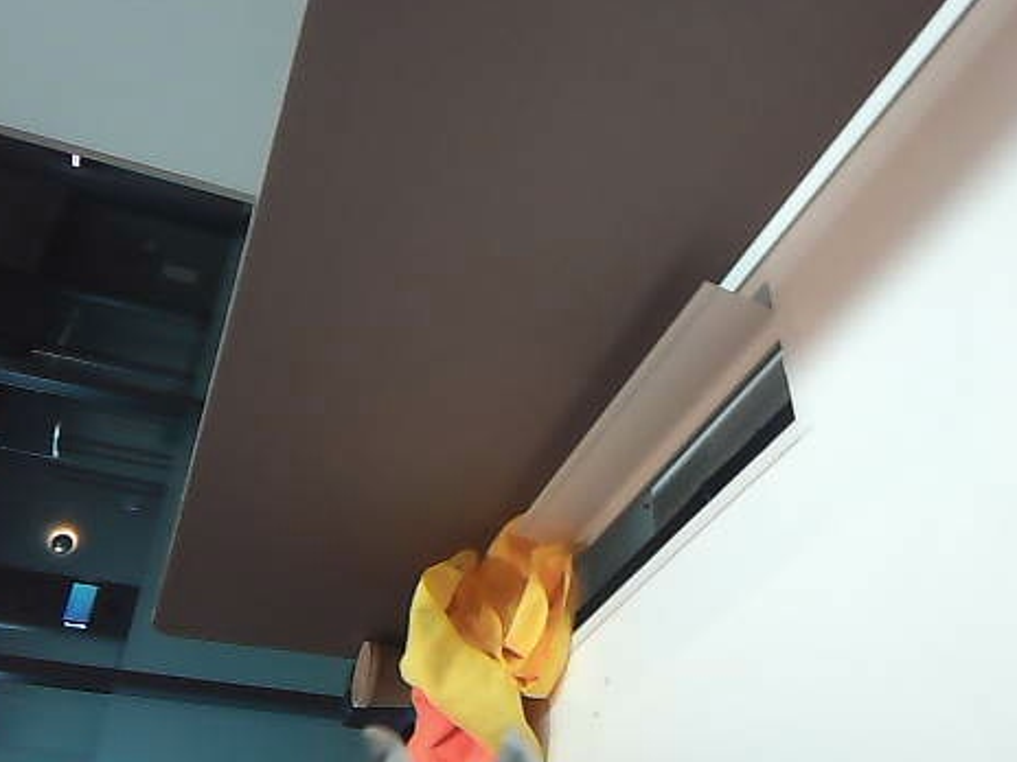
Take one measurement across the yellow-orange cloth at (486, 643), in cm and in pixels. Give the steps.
Real size ≈ 18.8 cm
Endpoints: (465, 729), (517, 521)
Size in the image = √((517 - 465)² + (729 - 521)²) = 214 px
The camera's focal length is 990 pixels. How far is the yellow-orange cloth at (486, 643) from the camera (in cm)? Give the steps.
Depth = focal length · real size / size in the image = 990 · 18.8 / 214 = 87.0 cm
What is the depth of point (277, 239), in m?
0.661
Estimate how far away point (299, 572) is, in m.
1.036
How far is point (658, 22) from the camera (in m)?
0.541
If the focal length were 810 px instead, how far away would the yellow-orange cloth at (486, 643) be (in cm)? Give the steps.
Depth = focal length · real size / size in the image = 810 · 18.8 / 214 = 71.2 cm
